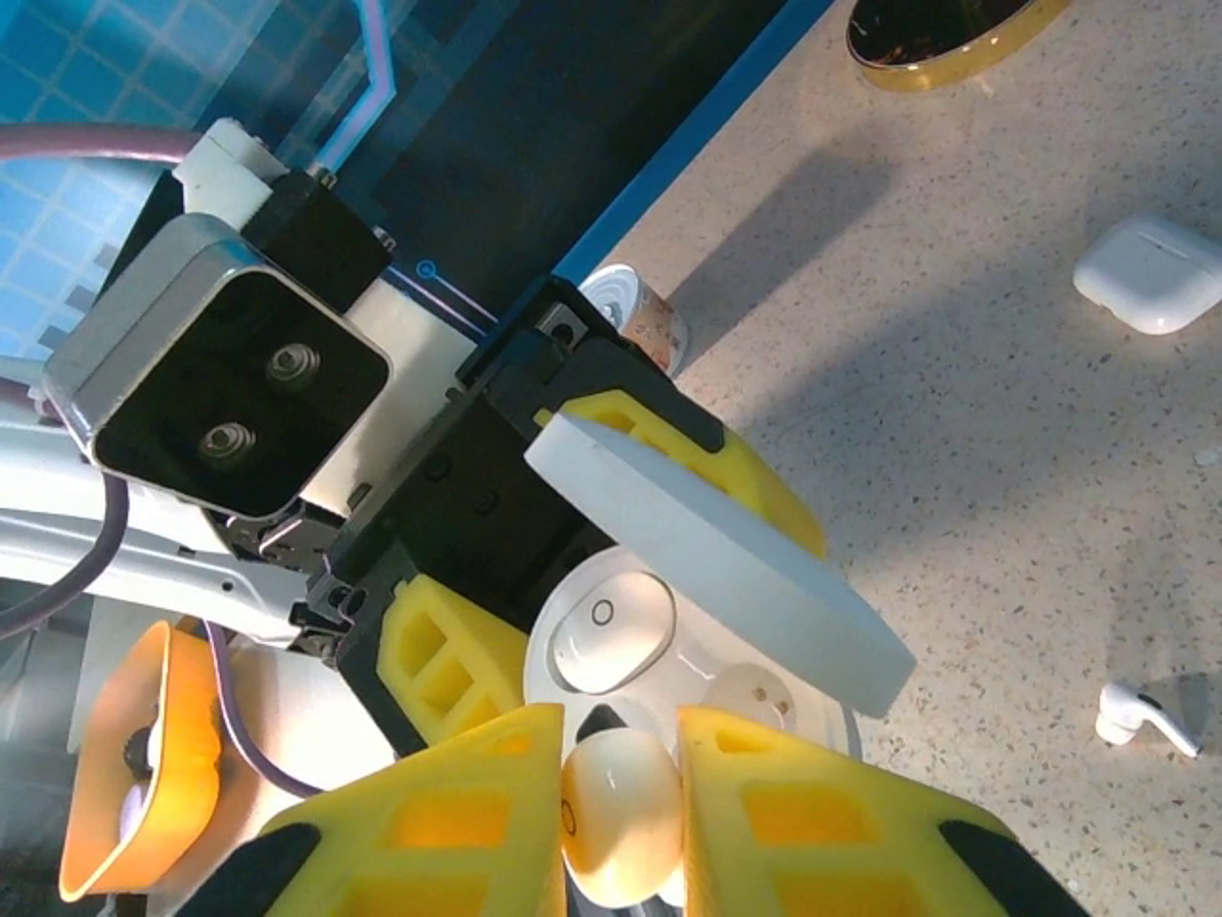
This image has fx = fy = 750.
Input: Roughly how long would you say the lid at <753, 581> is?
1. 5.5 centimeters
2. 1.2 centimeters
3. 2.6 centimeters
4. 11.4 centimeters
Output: 1.
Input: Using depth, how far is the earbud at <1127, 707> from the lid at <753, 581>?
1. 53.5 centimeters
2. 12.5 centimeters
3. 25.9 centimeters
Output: 3.
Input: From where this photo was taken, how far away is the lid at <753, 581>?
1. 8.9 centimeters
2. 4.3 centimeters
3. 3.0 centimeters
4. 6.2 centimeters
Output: 1.
